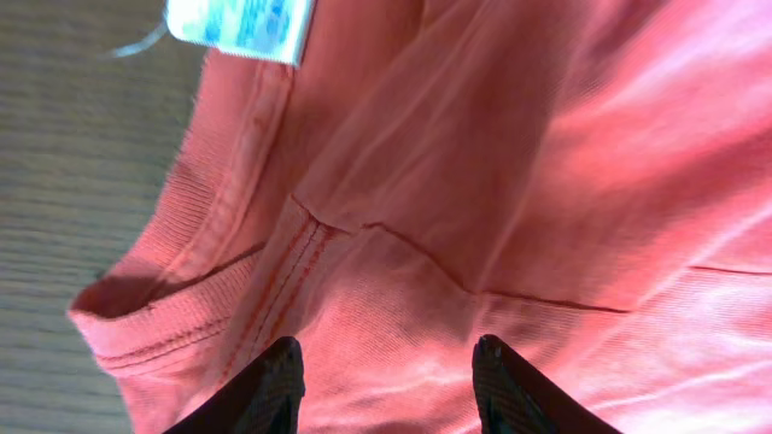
Q1. Horizontal alignment with the spot at column 169, row 300 requires moving which way, left or right?
A1. Left.

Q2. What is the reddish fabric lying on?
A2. The reddish fabric is lying on a dark, striped surface that looks like wood.

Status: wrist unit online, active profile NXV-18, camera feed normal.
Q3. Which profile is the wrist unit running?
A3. The wrist unit is running profile NXV-18.

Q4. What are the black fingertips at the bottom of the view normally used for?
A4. Grasping and picking things up

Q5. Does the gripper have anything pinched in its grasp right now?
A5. No, its fingers are spread apart and nothing is visibly pinched between them.

